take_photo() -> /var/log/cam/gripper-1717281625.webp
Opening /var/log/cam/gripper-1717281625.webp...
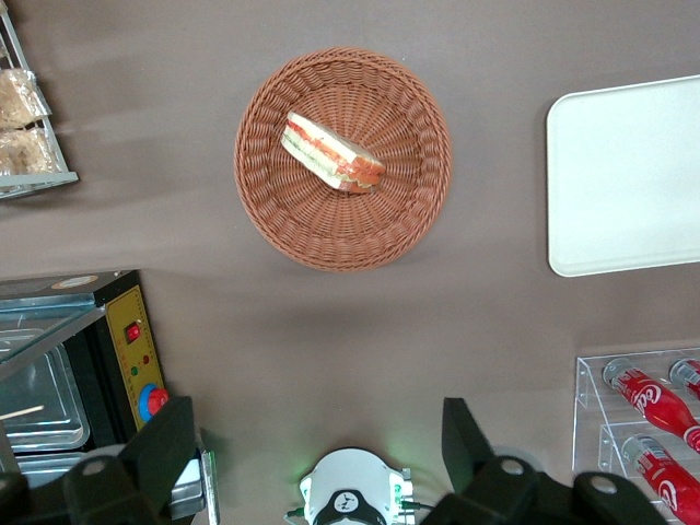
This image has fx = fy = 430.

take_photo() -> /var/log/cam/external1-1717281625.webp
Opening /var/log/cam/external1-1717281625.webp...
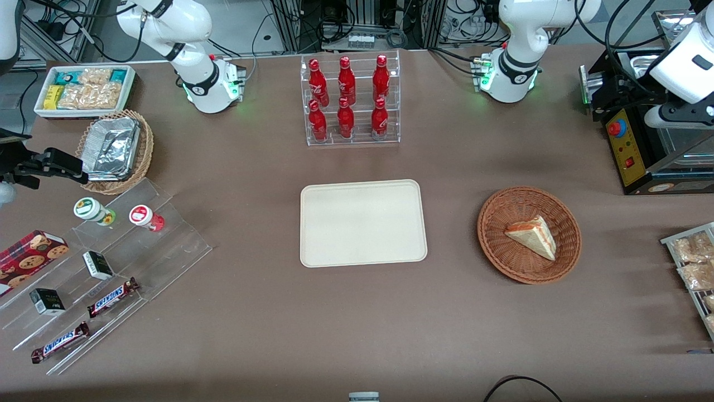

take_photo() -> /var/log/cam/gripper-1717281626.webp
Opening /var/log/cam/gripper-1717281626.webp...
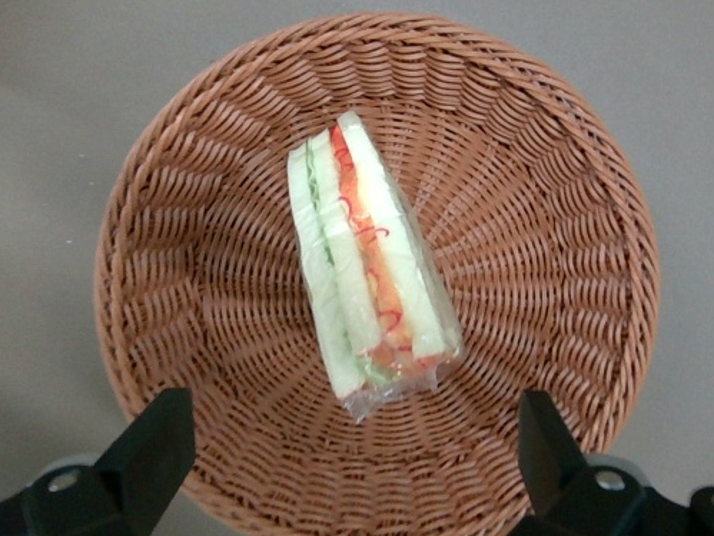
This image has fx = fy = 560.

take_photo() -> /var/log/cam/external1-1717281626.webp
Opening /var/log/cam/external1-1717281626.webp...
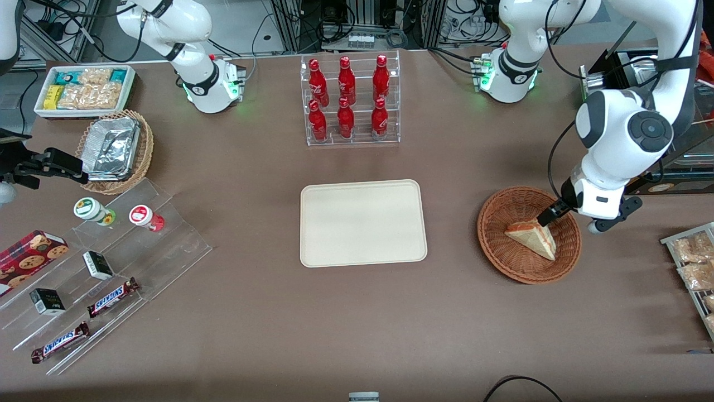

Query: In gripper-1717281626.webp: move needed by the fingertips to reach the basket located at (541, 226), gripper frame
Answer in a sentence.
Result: Move 9.6 centimetres to the right, 2.1 centimetres up and 16.9 centimetres forward.
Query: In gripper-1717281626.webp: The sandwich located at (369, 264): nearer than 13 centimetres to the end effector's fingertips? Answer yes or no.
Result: Yes
